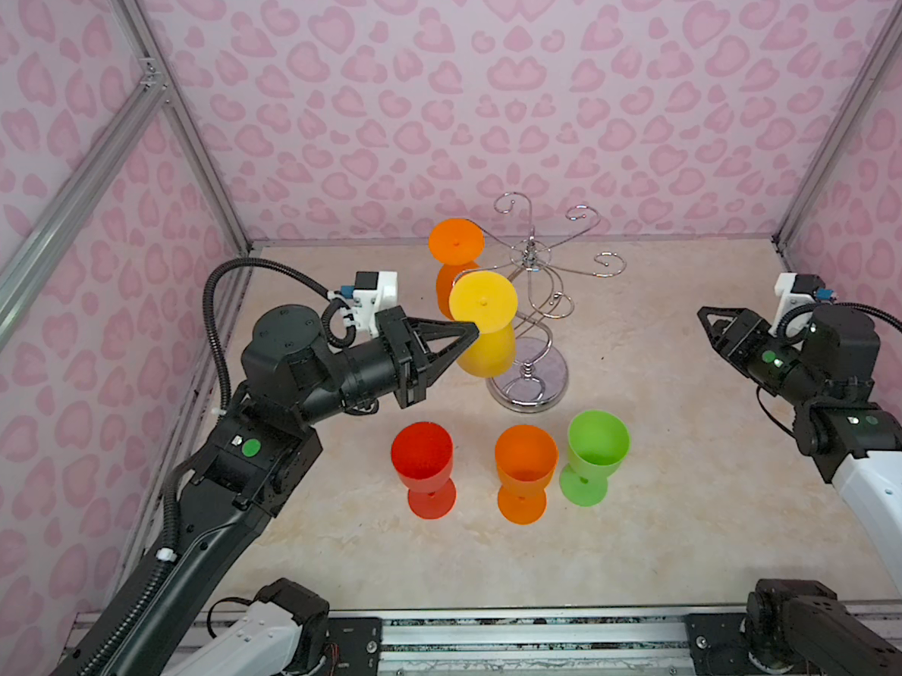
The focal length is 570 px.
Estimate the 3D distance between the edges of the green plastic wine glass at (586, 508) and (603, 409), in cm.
19.7
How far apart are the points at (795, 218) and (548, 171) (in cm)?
54.0
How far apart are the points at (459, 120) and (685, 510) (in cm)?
76.4
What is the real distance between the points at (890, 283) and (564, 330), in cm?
55.5
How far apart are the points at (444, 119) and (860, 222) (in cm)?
78.3
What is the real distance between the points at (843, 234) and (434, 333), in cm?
89.8
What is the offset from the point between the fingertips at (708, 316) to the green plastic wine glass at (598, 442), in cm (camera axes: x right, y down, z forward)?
-14.7, 18.4, 3.4
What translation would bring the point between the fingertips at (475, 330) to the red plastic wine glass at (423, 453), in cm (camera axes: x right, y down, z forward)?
-7.5, 18.3, 17.8
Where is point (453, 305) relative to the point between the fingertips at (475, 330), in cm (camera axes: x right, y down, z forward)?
-2.4, -2.7, 1.3
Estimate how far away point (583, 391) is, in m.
1.000
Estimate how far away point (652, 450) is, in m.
0.930
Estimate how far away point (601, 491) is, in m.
0.884
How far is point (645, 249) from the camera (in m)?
1.223
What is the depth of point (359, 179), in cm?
113.8
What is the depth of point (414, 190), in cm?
116.7
